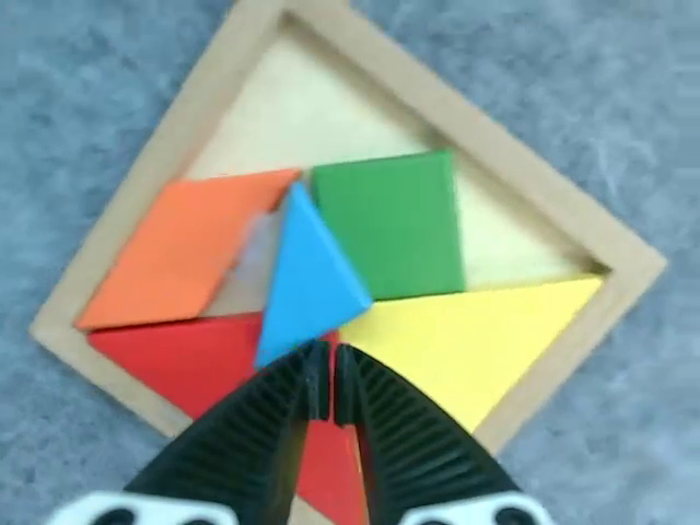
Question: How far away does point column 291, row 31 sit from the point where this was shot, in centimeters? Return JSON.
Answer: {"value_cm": 12.3}

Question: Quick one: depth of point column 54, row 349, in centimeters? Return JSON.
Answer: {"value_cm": 13.4}

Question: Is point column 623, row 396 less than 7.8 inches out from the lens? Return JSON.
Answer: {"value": true}

